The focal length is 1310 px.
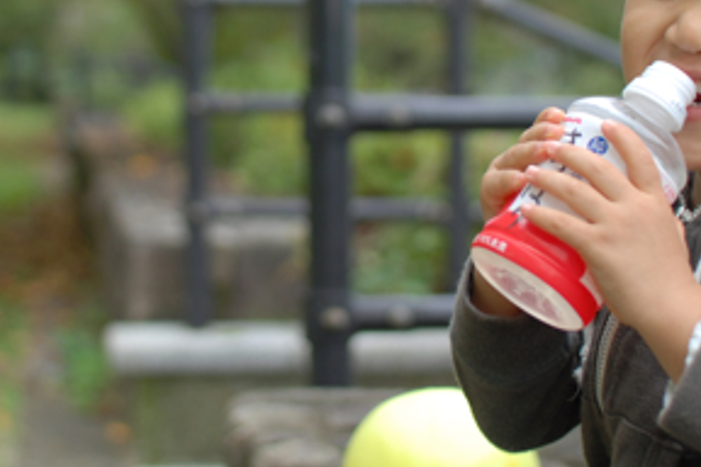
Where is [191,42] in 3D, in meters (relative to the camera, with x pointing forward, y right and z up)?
(5.23, -0.64, 0.77)

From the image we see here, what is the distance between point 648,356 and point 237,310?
3.93 metres

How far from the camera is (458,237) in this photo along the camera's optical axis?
15.0ft

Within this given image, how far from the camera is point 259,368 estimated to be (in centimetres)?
458

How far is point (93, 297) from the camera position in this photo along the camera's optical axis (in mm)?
7781

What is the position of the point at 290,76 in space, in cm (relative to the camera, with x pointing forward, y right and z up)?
(847, -39, 102)

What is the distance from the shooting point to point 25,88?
40.1m

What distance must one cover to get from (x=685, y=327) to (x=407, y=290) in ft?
13.3

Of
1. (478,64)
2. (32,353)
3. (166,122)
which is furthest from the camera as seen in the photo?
(478,64)

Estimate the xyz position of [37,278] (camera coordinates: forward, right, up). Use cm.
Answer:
(856, -206, -30)

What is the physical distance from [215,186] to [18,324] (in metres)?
1.31

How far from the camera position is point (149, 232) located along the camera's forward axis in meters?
5.31

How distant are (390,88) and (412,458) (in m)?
6.95

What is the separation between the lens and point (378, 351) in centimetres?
418

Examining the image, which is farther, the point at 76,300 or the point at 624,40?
the point at 76,300

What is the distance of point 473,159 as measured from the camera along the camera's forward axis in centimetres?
571

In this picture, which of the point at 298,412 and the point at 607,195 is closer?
the point at 607,195

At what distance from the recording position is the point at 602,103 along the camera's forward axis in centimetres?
116

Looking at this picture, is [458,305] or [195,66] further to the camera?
[195,66]

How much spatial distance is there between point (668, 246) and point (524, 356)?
0.30m

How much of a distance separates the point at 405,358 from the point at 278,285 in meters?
1.04

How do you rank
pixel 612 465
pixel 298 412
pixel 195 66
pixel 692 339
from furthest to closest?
1. pixel 195 66
2. pixel 298 412
3. pixel 612 465
4. pixel 692 339

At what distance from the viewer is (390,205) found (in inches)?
196
